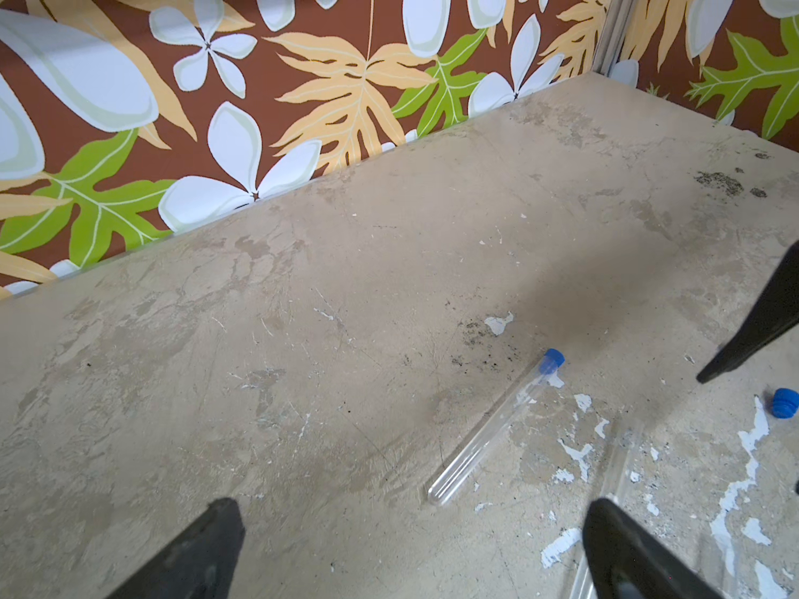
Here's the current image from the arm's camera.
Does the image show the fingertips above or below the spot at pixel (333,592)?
above
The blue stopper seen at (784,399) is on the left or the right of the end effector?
right
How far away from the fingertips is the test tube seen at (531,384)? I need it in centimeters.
23.8cm
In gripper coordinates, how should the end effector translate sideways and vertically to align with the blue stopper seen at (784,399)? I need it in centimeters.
right: 29.4cm, then down: 9.6cm
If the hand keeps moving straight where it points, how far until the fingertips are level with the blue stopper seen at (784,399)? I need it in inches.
6.4in
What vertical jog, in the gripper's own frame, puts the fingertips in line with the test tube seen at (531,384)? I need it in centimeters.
down: 10.1cm
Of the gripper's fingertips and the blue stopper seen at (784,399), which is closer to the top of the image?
the blue stopper seen at (784,399)
